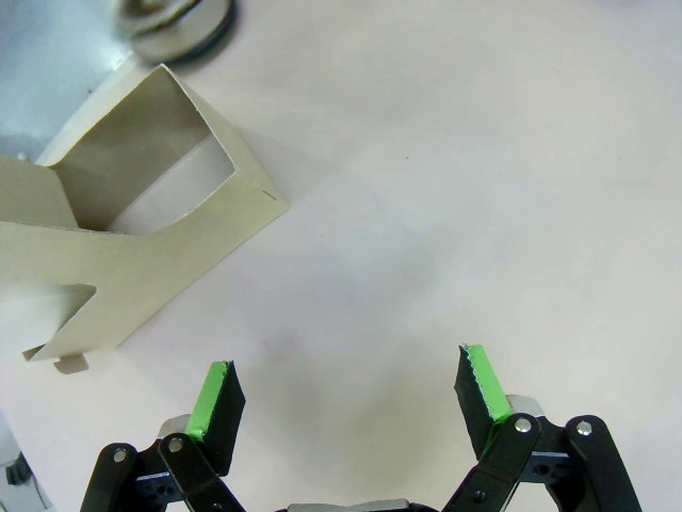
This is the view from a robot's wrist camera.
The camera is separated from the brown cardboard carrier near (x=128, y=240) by 15.0 centimetres.
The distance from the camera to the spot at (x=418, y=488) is 22.1 centimetres.
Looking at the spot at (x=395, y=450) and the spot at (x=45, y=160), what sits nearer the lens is the spot at (x=395, y=450).
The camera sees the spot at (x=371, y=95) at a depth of 24.5 centimetres.
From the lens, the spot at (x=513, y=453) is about 8.0 centimetres away.
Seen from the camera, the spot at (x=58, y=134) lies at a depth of 28.6 centimetres.
